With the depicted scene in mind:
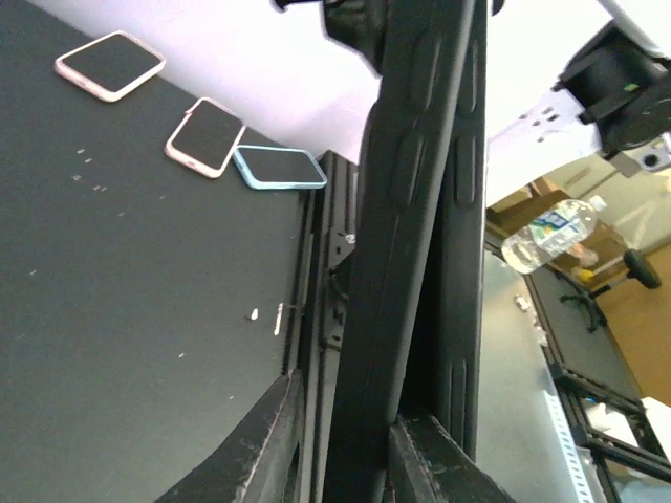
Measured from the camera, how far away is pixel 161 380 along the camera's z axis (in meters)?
0.357

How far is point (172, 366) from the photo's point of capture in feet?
1.216

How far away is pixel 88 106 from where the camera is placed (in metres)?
0.490

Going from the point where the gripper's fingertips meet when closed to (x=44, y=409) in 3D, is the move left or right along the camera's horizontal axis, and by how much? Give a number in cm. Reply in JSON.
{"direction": "left", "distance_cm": 21.4}

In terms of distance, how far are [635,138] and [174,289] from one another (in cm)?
45.3

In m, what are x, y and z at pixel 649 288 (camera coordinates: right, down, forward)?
(2.347, 0.254, 3.064)

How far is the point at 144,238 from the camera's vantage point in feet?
1.408

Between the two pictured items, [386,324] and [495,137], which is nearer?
[386,324]

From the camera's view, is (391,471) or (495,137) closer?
(391,471)

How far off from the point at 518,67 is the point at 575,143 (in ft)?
1.132

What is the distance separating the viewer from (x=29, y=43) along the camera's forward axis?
0.495 metres

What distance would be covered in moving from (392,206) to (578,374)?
85.8 cm

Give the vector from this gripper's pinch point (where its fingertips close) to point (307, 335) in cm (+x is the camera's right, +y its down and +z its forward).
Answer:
(-3.5, 6.1, 38.5)

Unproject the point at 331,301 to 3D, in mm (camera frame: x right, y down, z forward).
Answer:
(-7, 59, 522)

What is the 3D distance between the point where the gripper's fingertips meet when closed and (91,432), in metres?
0.298

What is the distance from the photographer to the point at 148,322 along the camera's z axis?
381 millimetres

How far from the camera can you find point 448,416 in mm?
75

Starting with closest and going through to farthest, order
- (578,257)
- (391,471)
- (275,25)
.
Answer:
1. (391,471)
2. (275,25)
3. (578,257)

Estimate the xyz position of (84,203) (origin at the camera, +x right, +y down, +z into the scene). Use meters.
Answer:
(-0.255, -0.052, 0.412)

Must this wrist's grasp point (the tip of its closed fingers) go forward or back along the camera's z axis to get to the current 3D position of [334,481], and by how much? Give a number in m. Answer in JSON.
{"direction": "back", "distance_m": 0.020}

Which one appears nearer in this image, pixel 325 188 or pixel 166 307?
pixel 166 307

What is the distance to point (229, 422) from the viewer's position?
370mm

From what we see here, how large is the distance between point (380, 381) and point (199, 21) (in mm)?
685

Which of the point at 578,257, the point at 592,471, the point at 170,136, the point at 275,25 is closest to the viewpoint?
the point at 170,136

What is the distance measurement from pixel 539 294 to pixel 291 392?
984 millimetres

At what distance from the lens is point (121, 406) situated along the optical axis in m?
0.327
